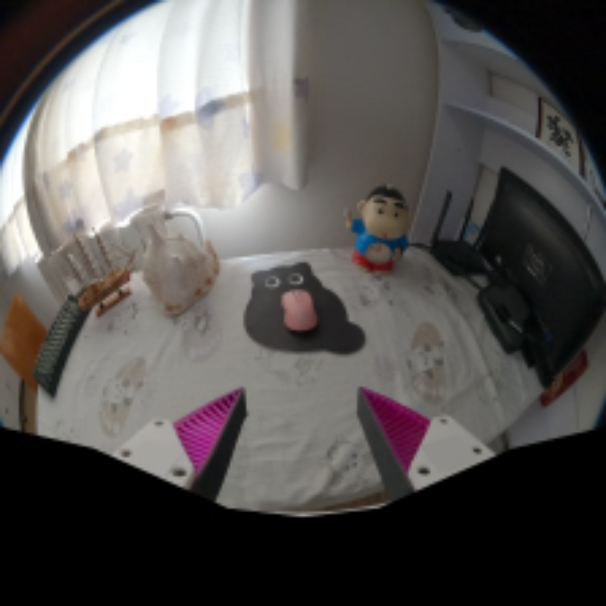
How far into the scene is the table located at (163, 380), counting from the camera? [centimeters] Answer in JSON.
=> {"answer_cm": 41.5}
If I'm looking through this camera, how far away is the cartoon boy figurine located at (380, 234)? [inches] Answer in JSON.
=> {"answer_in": 21.7}
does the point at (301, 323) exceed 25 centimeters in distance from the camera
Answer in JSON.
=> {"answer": true}
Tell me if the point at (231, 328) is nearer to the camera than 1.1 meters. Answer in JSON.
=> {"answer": true}
